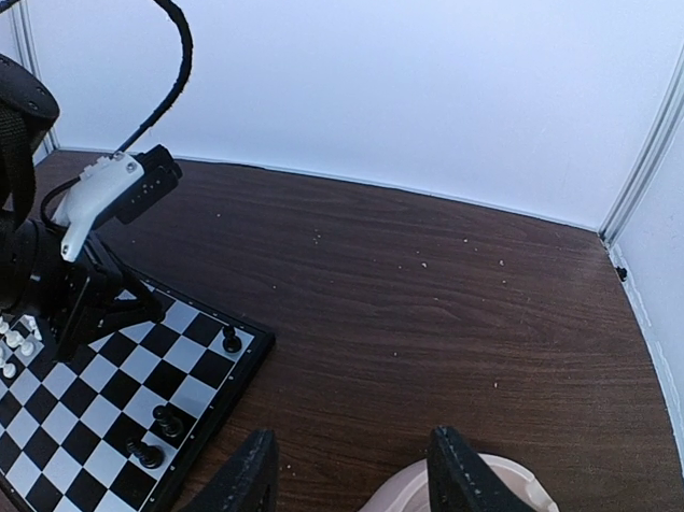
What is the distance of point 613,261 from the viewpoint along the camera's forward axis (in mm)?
515

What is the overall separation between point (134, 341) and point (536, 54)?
0.609 meters

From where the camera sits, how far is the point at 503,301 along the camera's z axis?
407mm

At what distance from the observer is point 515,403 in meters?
0.310

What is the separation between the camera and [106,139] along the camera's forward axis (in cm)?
61.7

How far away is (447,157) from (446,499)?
1.758ft

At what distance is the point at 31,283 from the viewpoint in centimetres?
15.5

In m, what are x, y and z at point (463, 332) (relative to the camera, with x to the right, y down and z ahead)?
(0.130, 0.083, 0.371)

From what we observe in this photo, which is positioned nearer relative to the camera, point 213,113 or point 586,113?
point 586,113

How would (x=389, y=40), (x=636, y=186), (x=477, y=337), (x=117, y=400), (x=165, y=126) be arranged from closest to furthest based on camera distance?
(x=117, y=400), (x=477, y=337), (x=389, y=40), (x=636, y=186), (x=165, y=126)

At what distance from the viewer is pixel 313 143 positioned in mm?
569

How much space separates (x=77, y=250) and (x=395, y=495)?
255 mm

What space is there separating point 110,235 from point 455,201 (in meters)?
0.516

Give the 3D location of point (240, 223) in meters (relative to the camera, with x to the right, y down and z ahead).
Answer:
(-0.134, -0.043, 0.473)

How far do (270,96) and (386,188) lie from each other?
9.20 inches

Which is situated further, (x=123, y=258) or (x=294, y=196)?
(x=294, y=196)

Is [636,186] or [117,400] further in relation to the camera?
[636,186]

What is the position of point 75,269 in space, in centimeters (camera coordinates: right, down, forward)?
(-15.7, 0.8, 17.6)

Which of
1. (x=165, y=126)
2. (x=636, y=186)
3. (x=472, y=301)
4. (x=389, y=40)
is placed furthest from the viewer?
(x=165, y=126)

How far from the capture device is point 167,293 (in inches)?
13.99

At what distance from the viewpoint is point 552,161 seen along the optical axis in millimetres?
511

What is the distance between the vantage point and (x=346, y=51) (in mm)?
463

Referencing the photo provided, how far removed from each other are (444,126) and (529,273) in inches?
9.82
